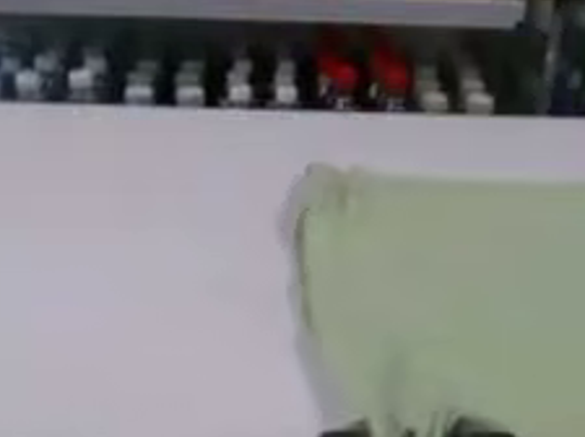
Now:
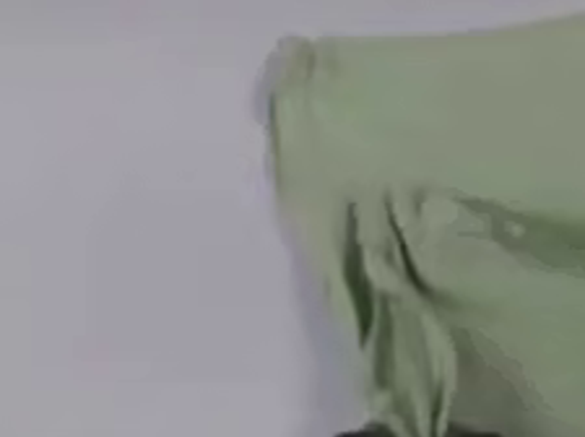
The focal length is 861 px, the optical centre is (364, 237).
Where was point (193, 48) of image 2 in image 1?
[125, 247]
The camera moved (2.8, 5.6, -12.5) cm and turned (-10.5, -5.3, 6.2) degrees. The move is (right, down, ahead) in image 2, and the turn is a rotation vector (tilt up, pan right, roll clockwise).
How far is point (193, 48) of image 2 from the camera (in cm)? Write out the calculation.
Match in image 1: (125, 247)
Lens distortion: small
Corrected for the turn = (125, 247) rotated by (10.5, 5.3, -6.2) degrees = (201, 111)
Parallax in y = 111 - 48 = 63 px
Pixels from centre = 111 - 237 = -126 px
Depth = (focal length · move down - pixels from centre · move ahead) / parallax = (861 · 5.6 - (-126) · (-12.5)) / 63 = (4821.6 - 1575) / 63 = 3246.6 / 63 = 51.5 cm
